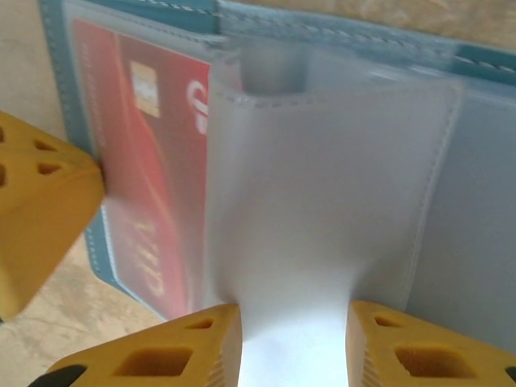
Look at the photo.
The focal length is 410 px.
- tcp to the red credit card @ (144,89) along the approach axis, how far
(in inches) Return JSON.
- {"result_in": 0.9}
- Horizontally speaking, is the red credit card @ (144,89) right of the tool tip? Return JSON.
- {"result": false}
